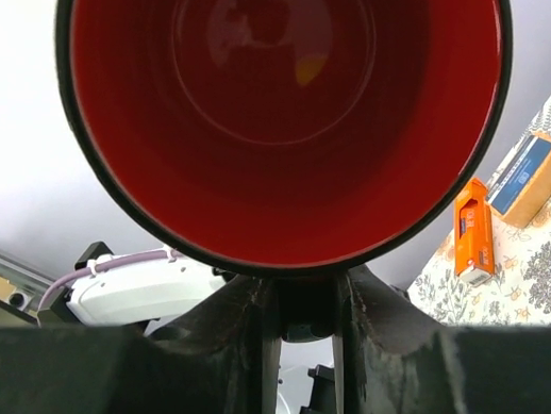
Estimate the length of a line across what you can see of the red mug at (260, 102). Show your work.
Physical span ≈ 9.8 cm
Edges: (63, 102), (503, 102)
Span in pixels = 503 - 63 = 440 px
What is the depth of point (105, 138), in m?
0.100
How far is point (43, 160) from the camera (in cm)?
76.5
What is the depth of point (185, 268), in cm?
39.6
